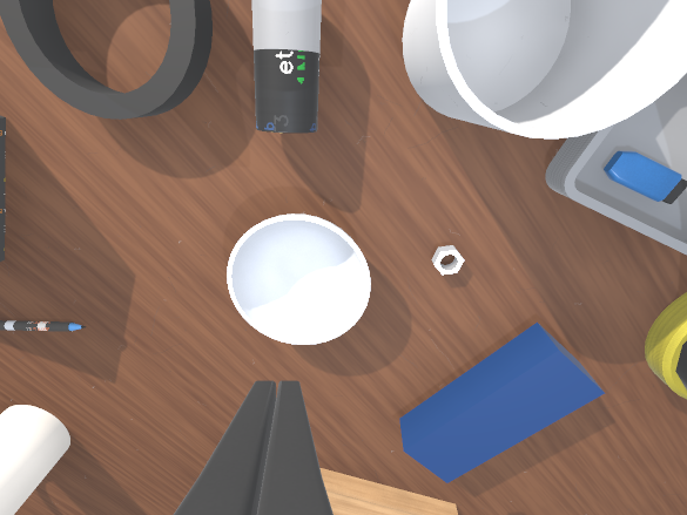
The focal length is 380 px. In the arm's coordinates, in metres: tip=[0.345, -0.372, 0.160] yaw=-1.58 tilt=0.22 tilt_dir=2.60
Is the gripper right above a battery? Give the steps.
Battery: at (287, 65)
Spot straight below the gripper: (318, 241)
Offset right in the image: about -0.013 m
Offset up in the image: about 0.098 m
Image right, in the arm's axes = (cos(yaw), sin(yaw)) = (cos(-1.58), sin(-1.58)) = (-0.009, -1.000)
Image up, in the arm's axes = (-sin(yaw), cos(yaw)) = (1.000, -0.009)
Move = offset right * image right + offset up * image up = -0.013 * (-0.009, -1.000) + 0.098 * (1.000, -0.009) = (0.098, 0.012) m
Goal = tip + move = (0.345, -0.372) + (0.098, 0.012) = (0.443, -0.360) m
Length of the move = sqrt(0.098^2 + 0.012^2) = 0.099 m
Lined up (within 0.02 m)? 0.099 >= 0.02, so no
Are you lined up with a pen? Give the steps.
Pen: at (29, 325)
Spot straight below the gripper: (318, 241)
Offset right in the image: about -0.224 m
Offset up in the image: about -0.078 m
Image right, in the arm's axes = (cos(yaw), sin(yaw)) = (cos(-1.58), sin(-1.58)) = (-0.009, -1.000)
Image up, in the arm's axes = (-sin(yaw), cos(yaw)) = (1.000, -0.009)
Move = offset right * image right + offset up * image up = -0.224 * (-0.009, -1.000) + (-0.078) * (1.000, -0.009) = (-0.076, 0.225) m
Goal = tip + move = (0.345, -0.372) + (-0.076, 0.225) = (0.269, -0.147) m
Length of the move = sqrt((-0.076)^2 + 0.225^2) = 0.237 m
Lined up (within 0.02 m)? 0.237 >= 0.02, so no
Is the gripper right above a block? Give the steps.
Block: at (497, 405)
Spot straight below the gripper: (318, 241)
Offset right in the image: about 0.124 m
Offset up in the image: about -0.100 m
Image right, in the arm's axes = (cos(yaw), sin(yaw)) = (cos(-1.58), sin(-1.58)) = (-0.009, -1.000)
Image up, in the arm's axes = (-sin(yaw), cos(yaw)) = (1.000, -0.009)
Move = offset right * image right + offset up * image up = 0.124 * (-0.009, -1.000) + (-0.100) * (1.000, -0.009) = (-0.101, -0.123) m
Goal = tip + move = (0.345, -0.372) + (-0.101, -0.123) = (0.244, -0.495) m
Length of the move = sqrt((-0.101)^2 + (-0.123)^2) = 0.159 m
Lined up (within 0.02 m)? 0.159 >= 0.02, so no
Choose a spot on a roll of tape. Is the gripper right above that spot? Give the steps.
Roll of tape: at (91, 94)
Spot straight below the gripper: (318, 241)
Offset right in the image: about -0.120 m
Offset up in the image: about 0.085 m
Image right, in the arm's axes = (cos(yaw), sin(yaw)) = (cos(-1.58), sin(-1.58)) = (-0.009, -1.000)
Image up, in the arm's axes = (-sin(yaw), cos(yaw)) = (1.000, -0.009)
Move = offset right * image right + offset up * image up = -0.120 * (-0.009, -1.000) + 0.085 * (1.000, -0.009) = (0.086, 0.119) m
Goal = tip + move = (0.345, -0.372) + (0.086, 0.119) = (0.431, -0.253) m
Length of the move = sqrt(0.086^2 + 0.119^2) = 0.147 m
Lined up (within 0.02 m)? 0.147 >= 0.02, so no
